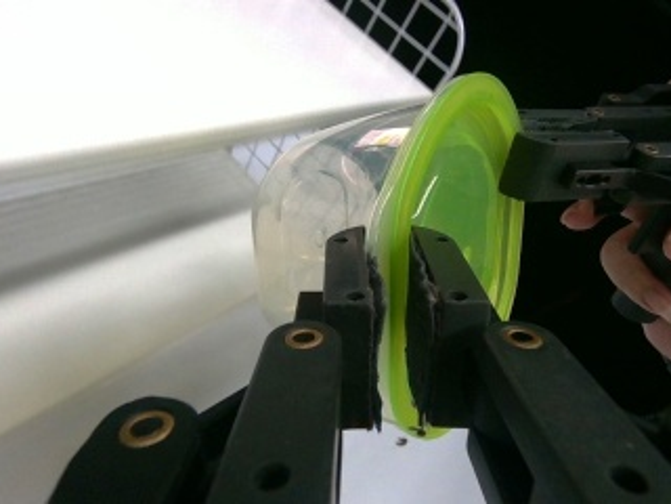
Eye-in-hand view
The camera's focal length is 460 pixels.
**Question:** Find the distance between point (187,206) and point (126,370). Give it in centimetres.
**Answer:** 15.9 cm.

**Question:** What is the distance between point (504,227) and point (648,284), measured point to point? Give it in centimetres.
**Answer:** 9.5 cm.

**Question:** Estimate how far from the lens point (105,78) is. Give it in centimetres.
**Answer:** 17.1 cm.

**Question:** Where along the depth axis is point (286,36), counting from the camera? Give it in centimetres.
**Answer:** 27.5 cm.

